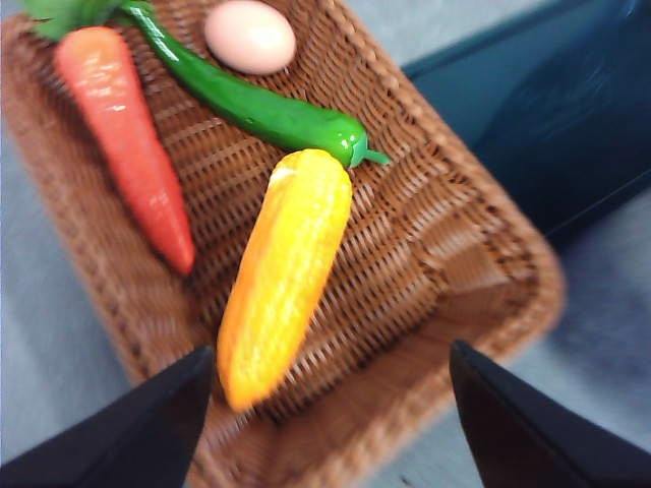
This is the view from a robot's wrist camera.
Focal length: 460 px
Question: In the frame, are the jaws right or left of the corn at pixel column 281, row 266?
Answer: right

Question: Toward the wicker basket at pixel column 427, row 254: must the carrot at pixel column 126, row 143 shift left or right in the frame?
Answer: right

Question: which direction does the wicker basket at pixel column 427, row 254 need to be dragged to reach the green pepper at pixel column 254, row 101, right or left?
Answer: left

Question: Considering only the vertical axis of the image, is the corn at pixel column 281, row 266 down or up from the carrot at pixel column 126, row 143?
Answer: down

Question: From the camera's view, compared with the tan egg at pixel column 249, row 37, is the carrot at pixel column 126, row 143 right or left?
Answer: left

